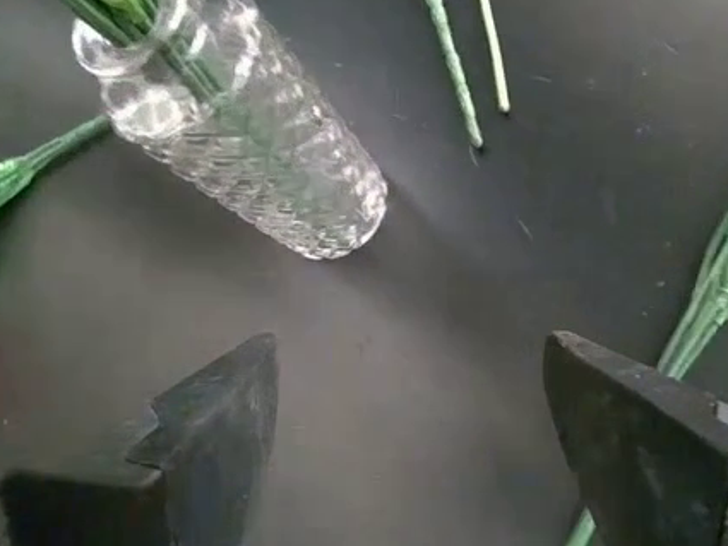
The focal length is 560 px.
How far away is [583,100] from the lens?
0.227 metres

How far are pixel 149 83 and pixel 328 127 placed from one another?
0.207ft

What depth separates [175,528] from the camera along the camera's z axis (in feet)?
0.209

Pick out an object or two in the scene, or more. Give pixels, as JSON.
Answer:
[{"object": "clear cut-glass vase", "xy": [242, 125]}]

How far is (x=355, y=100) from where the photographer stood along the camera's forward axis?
10.48 inches

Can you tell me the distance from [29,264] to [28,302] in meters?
0.022

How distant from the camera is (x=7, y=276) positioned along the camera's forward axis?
0.318 metres

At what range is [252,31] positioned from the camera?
0.146 metres

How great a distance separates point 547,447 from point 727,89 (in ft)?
0.501

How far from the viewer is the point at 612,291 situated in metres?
0.204

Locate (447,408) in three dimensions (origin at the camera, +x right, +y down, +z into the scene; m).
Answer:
(0.032, 0.052, 0.215)

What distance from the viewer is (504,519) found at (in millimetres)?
198

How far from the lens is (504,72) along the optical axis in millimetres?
242

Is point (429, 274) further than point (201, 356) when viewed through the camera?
No

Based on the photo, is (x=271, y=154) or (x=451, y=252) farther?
(x=451, y=252)

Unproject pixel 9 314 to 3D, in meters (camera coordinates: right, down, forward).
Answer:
(-0.198, 0.023, 0.309)

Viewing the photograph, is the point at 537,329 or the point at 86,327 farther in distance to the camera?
the point at 86,327

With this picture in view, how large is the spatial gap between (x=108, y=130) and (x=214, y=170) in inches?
7.72
